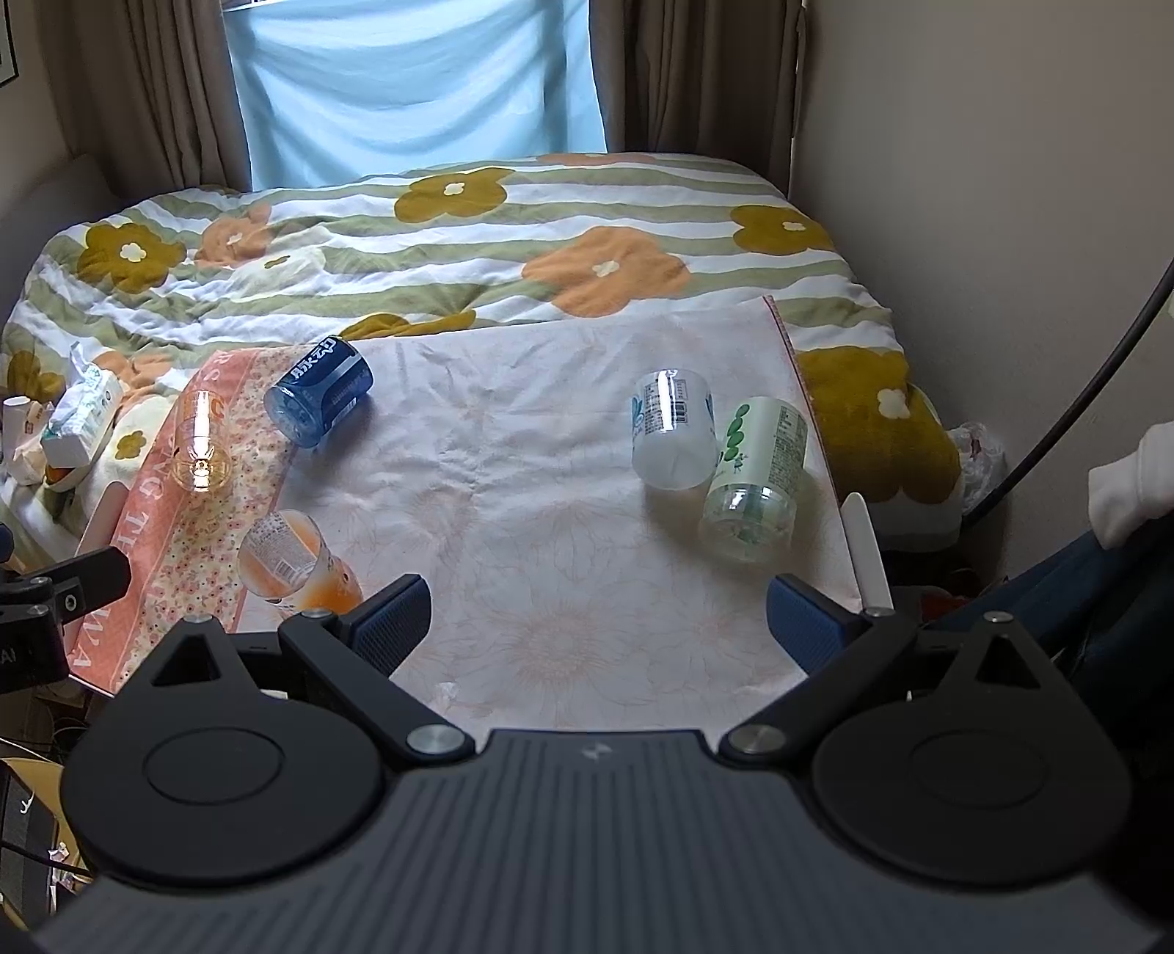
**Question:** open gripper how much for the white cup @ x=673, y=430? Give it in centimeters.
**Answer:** Just about 5.8 centimeters.

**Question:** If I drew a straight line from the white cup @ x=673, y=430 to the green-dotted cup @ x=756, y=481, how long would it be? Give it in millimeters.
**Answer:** Around 67 millimeters, point to point.

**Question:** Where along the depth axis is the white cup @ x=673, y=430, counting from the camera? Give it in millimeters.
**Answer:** Close to 366 millimeters.

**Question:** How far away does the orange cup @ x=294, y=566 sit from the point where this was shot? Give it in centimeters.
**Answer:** Depth: 27.6 centimeters.

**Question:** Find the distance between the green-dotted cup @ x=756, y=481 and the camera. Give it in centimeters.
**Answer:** It's roughly 33.2 centimeters from the lens.

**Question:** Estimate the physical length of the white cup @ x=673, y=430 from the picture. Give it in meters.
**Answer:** I'd put the white cup @ x=673, y=430 at 0.091 meters.

